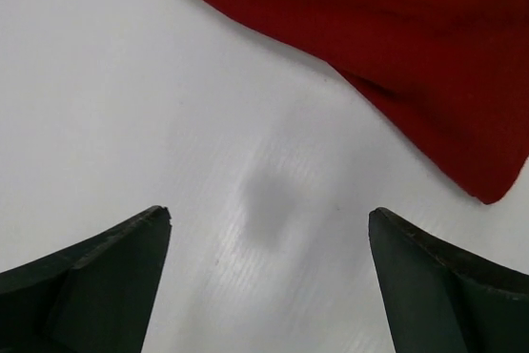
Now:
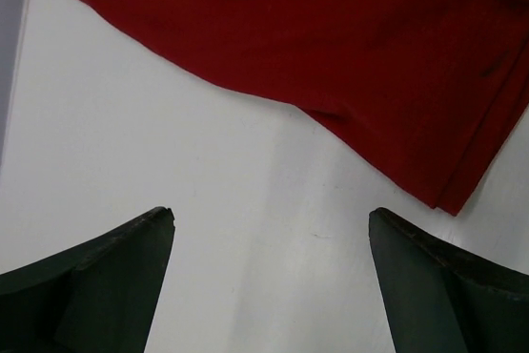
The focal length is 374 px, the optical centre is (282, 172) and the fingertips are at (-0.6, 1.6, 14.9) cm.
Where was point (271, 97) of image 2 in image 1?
[309, 51]
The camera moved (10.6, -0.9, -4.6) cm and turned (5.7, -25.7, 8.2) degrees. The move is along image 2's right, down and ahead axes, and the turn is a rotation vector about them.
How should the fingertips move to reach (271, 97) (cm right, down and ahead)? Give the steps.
Match in image 1: (309, 51)
Lens distortion: small
With the camera's turn undone = (309, 51) rotated by (-5.7, 25.7, -8.2) degrees = (474, 62)
Parallax in x = 474 - 271 = 203 px
Pixels from centre = 474 - 282 = 192 px
Depth = (focal length * move right - pixels from centre * move ahead) / parallax = (374 * 10.6 - 192 * (-4.6)) / 203 = (3964.4 - (-883.2)) / 203 = 4847.6 / 203 = 23.9 cm
Right of the camera = (x - centre x) * depth / focal length = (271 - 282) * 23.9 / 374 = -0.7 cm
Down from the camera = (y - centre y) * depth / focal length = (97 - 172) * 23.9 / 374 = -4.8 cm
Offset = (right, down, depth) - fingertips = (-0.7, -4.8, 23.9) - (-0.6, 1.6, 14.9) = (-0.1, -6.4, 9.0) cm
Between the fingers? no
